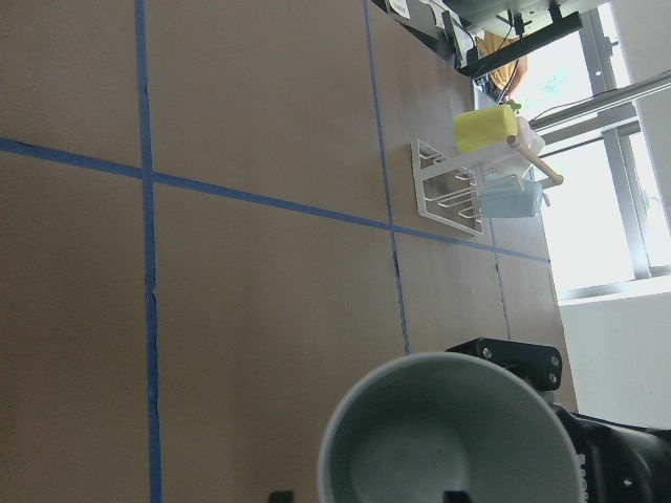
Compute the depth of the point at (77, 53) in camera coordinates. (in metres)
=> 0.399 m or so.
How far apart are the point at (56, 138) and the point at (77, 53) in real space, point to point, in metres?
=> Best guess: 0.081 m.
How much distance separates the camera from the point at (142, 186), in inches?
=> The camera is 16.6 in from the point at (142, 186).
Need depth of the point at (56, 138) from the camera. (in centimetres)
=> It's about 37.3 cm away.
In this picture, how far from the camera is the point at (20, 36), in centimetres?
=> The depth is 36.7 cm.
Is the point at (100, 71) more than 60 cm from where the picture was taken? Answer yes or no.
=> no
